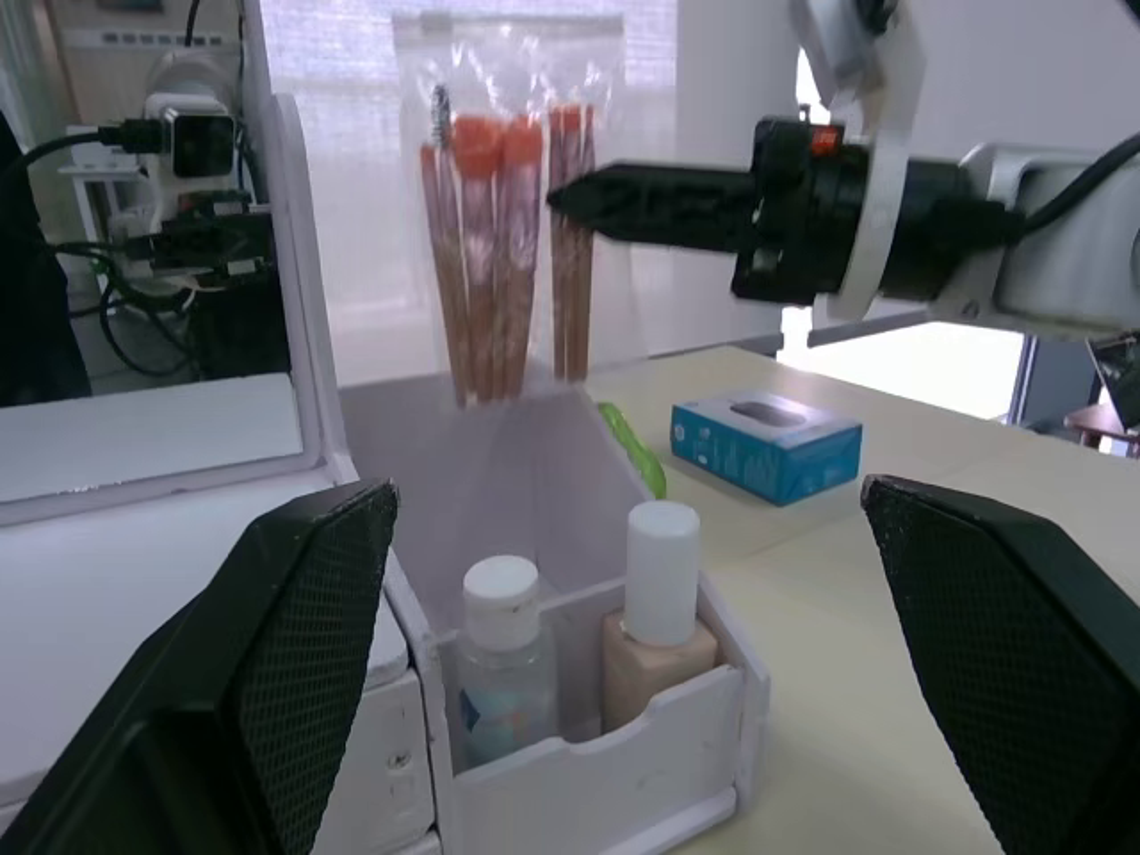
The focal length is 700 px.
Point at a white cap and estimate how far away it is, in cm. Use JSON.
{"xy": [663, 544], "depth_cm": 23.4}
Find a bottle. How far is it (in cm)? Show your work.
Pixel: (508, 668)
Edge pixels: (458, 662), (554, 658)
Size in pixels = sqrt((554 - 458)**2 + (662 - 658)**2) = 96 px
True size ~ 3.2 cm
Depth = focal length * true size / size in pixels = 700 * 3.2 / 96 = 23.3 cm
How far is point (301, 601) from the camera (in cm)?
6.9
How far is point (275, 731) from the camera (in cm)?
6.3
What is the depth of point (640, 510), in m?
0.242
